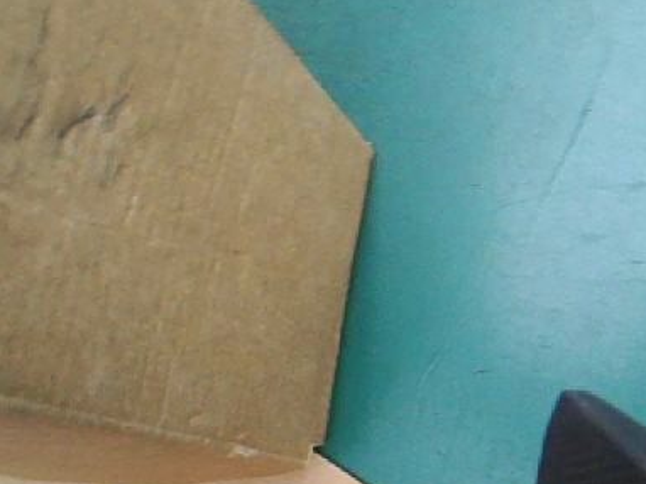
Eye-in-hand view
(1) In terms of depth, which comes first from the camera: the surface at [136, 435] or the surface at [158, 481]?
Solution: surface at [136, 435]
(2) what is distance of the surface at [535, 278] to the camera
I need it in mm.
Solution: 249
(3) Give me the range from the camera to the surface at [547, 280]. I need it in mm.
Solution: 248
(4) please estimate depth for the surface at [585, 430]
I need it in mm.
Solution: 112
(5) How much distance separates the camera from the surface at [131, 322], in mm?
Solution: 163
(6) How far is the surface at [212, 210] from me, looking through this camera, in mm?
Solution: 185
